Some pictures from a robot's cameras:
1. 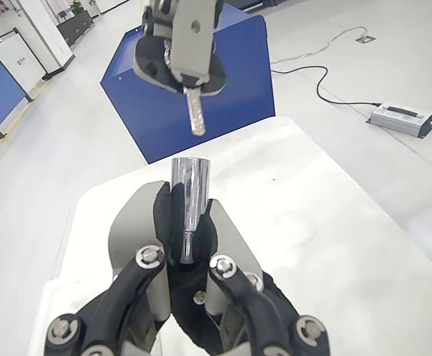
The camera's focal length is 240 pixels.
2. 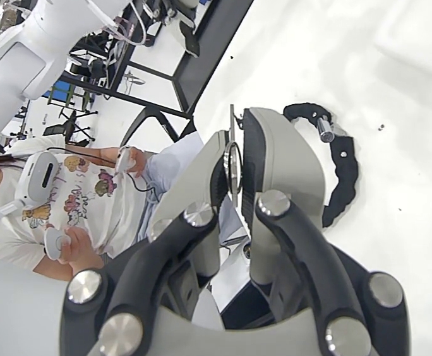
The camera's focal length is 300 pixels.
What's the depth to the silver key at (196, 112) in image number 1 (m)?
0.152
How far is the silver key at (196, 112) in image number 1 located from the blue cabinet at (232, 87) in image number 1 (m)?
0.531
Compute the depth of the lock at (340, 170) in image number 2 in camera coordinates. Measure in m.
0.396
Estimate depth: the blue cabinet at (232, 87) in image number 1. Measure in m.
0.645
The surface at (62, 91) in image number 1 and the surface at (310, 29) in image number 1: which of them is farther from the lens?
surface at (62, 91) in image number 1
